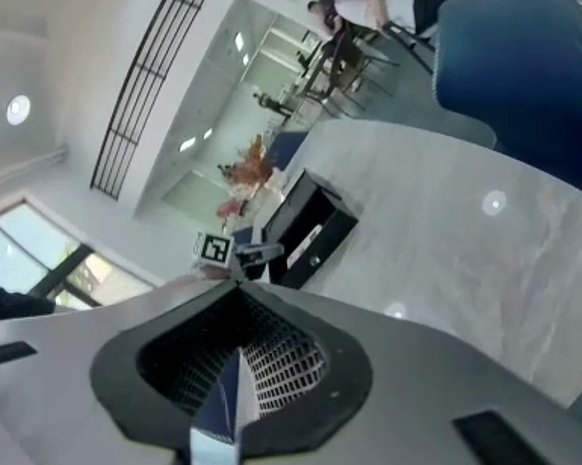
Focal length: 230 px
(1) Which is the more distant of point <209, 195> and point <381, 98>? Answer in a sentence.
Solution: Point <209, 195> is further.
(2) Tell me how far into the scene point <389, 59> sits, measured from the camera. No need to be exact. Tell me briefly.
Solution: Estimated at 7 feet.
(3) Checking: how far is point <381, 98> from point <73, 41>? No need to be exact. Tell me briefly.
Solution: roughly 18 feet
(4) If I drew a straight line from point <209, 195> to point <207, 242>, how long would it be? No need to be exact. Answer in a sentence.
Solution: It's about 19 feet.
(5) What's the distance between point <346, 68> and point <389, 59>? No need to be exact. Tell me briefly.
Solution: Around 2 feet.
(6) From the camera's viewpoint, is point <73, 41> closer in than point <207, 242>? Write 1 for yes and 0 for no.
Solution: 0
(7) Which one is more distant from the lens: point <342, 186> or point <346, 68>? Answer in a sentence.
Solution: That's point <346, 68>.
